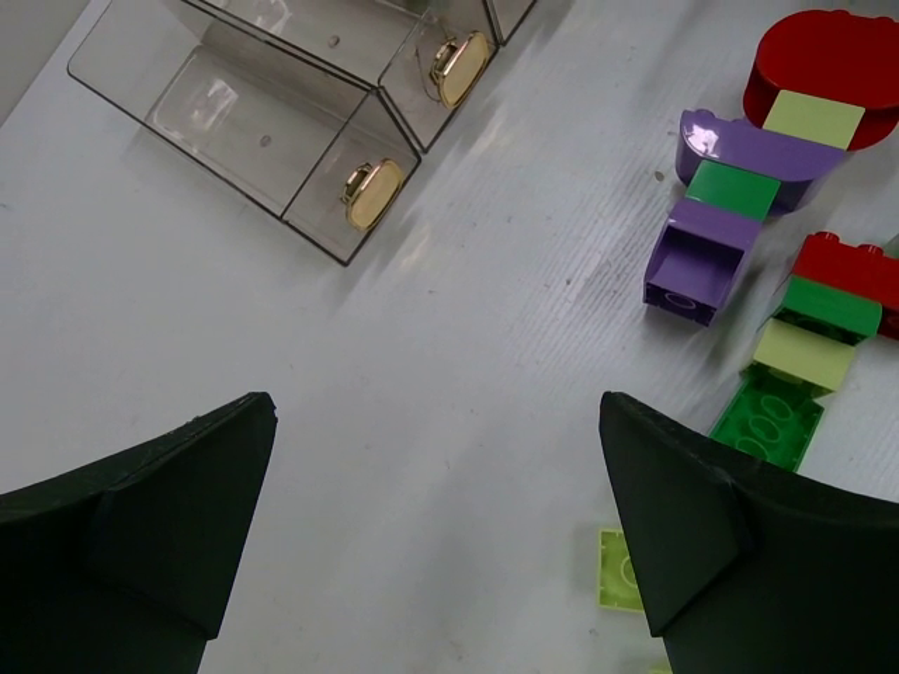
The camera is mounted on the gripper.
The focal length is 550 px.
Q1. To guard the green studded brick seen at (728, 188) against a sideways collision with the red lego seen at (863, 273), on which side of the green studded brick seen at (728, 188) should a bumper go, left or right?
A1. right

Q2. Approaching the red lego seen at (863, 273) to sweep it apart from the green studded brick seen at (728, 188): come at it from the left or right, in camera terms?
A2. left

